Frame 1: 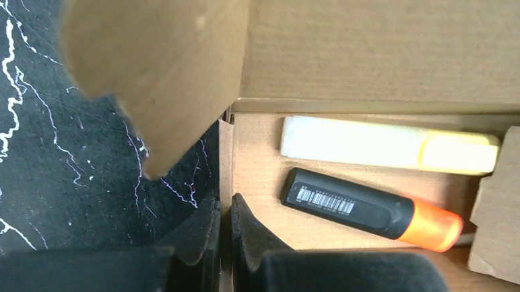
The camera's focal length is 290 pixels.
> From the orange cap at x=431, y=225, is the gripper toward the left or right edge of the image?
left
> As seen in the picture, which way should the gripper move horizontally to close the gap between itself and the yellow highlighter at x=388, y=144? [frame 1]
right
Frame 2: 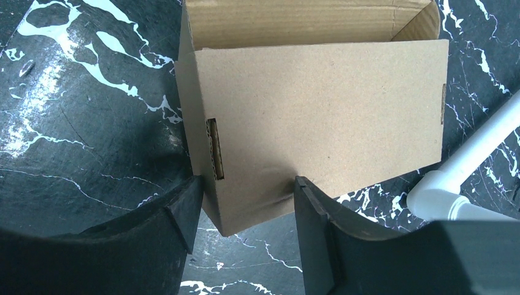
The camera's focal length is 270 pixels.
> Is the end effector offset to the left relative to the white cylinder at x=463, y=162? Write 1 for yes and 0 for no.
1
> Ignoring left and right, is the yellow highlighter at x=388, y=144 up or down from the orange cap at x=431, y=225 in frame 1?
up
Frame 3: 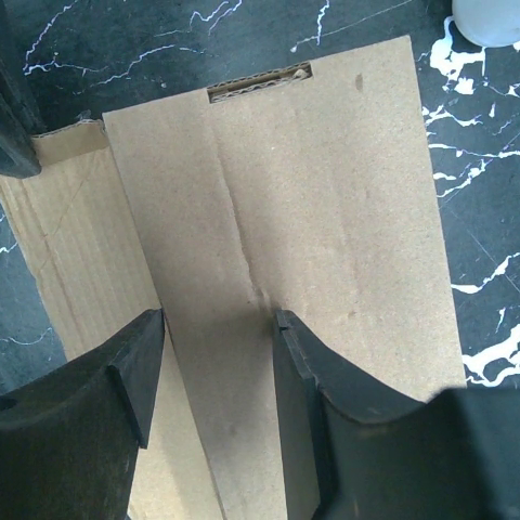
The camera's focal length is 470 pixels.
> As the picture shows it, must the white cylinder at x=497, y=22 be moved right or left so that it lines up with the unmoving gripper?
left
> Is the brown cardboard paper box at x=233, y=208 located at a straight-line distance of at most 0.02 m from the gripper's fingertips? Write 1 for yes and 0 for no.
0
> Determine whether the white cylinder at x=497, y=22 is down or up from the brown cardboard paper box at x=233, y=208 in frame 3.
up
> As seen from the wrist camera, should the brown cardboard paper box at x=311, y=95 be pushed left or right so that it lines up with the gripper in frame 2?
left
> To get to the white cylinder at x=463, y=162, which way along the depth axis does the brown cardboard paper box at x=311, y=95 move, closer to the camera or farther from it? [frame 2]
farther
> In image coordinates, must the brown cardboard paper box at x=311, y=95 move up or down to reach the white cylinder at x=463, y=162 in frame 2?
down
